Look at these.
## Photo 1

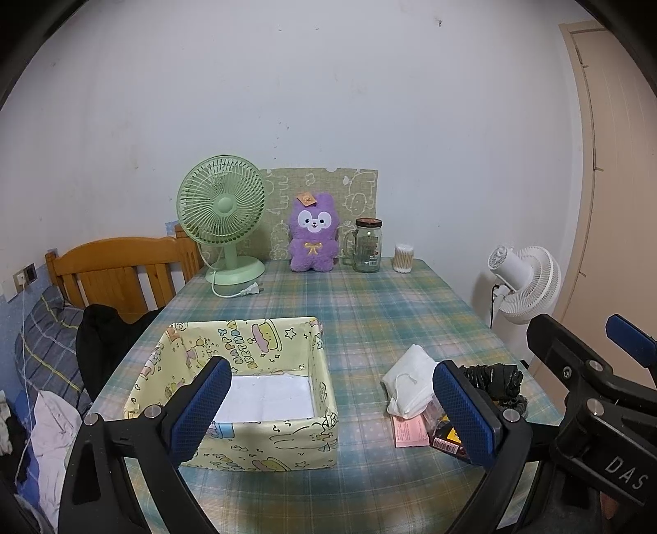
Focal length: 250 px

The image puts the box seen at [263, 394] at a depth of 0.297 meters.
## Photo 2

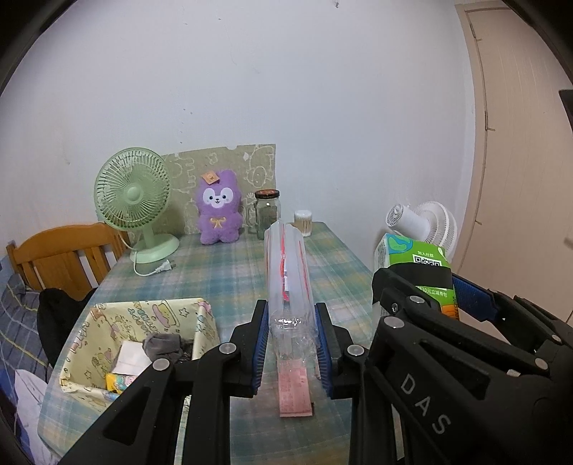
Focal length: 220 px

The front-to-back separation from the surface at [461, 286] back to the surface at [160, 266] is 0.416 meters.
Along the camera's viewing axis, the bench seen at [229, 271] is 0.510 meters out.
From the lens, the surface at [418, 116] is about 0.680 meters away.
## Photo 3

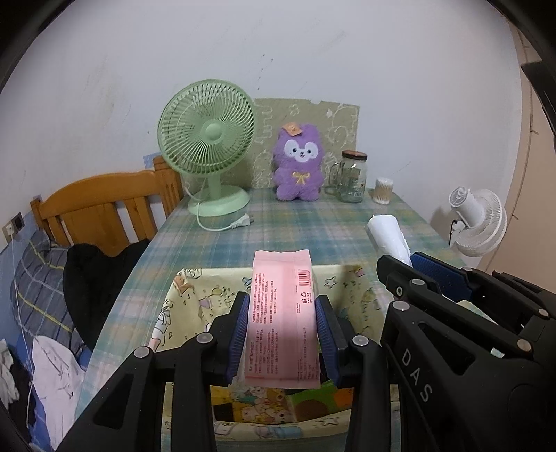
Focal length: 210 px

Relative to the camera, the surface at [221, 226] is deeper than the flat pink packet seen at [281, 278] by 0.338 meters.
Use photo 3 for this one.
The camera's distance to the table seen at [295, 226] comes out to 0.468 meters.
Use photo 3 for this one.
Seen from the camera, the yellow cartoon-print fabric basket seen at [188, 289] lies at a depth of 0.206 meters.
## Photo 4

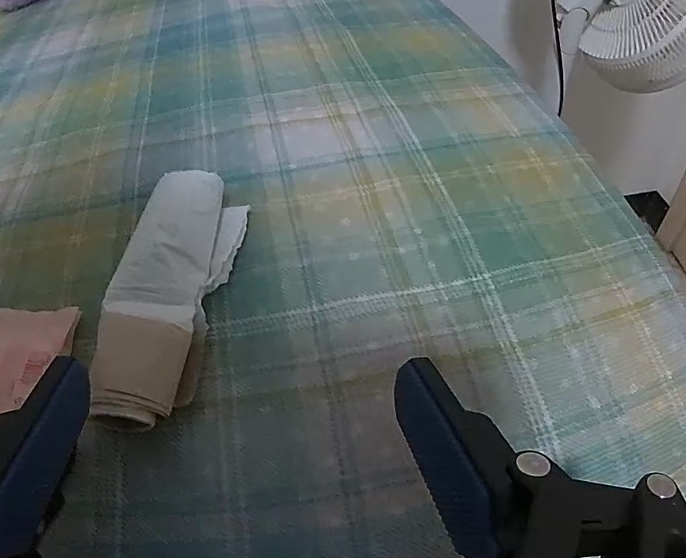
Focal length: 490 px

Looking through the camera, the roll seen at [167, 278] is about 0.145 meters away.
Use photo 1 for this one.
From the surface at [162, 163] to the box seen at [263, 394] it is 0.759 meters.
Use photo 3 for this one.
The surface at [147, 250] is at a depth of 0.393 meters.
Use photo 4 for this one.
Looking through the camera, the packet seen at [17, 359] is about 0.129 meters away.
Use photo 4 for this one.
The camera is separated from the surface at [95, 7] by 0.346 meters.
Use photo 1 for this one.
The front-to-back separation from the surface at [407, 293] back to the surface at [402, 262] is 0.109 meters.
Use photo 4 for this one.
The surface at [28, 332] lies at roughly 0.137 meters from the camera.
